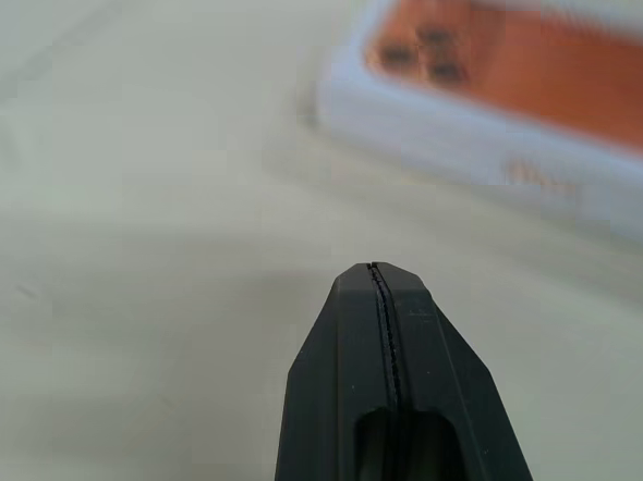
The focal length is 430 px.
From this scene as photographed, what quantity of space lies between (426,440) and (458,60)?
0.465 ft

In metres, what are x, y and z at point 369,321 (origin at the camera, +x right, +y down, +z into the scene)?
(0.008, 0.013, 0.069)

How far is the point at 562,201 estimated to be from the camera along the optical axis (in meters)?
0.15

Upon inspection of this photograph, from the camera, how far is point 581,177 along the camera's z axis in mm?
142

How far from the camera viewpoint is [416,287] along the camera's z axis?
0.08 m

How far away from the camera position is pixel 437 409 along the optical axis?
5.6 cm

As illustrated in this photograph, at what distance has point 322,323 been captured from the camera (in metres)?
0.07

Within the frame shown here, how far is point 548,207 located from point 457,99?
0.05 metres

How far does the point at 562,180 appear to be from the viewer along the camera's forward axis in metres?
0.15

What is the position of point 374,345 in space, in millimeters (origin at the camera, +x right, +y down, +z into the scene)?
(8, 16, 65)

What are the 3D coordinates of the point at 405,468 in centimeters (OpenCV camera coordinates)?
(1.2, 3.3, 6.2)

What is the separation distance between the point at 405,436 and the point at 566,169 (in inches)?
4.75

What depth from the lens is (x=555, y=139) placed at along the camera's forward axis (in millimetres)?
139

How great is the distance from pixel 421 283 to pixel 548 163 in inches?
3.63

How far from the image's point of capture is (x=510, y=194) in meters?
0.16

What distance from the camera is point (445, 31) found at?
0.17m
